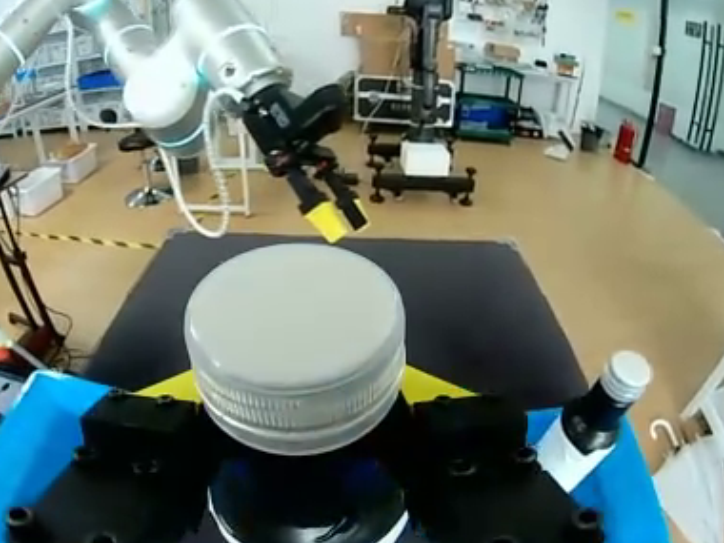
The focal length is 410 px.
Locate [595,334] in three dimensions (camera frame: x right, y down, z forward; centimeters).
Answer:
(109.7, 32.4, 165.7)

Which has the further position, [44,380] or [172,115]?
[172,115]

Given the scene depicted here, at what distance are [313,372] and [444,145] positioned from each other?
8.773 feet

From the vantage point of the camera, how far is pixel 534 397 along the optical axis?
475 millimetres

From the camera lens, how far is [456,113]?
3669 mm

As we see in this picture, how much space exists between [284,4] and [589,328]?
153.14 inches

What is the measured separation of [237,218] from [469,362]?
200.6cm

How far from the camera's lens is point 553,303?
1.830m

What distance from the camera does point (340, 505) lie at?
84mm

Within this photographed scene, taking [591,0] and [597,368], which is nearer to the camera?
[597,368]

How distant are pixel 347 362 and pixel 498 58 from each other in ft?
14.896

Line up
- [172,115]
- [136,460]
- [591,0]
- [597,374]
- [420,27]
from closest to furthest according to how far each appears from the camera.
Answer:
[136,460] → [172,115] → [597,374] → [420,27] → [591,0]

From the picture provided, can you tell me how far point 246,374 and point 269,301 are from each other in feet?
0.057

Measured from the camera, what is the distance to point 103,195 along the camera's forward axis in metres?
2.337

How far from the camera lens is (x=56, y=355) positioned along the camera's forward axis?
1259 millimetres

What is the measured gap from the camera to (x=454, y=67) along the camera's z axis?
10.880 feet

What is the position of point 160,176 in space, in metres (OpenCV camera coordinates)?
(-1.446, -0.666, 2.596)

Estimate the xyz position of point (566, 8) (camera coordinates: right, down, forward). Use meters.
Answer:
(2.423, -2.835, 3.402)

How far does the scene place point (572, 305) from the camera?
5.947 feet

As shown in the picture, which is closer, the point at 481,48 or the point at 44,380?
the point at 44,380

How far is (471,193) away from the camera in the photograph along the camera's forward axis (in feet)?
8.337

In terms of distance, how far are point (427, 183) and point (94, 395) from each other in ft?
7.633

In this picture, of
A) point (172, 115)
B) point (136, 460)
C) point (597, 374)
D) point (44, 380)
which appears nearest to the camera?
point (136, 460)
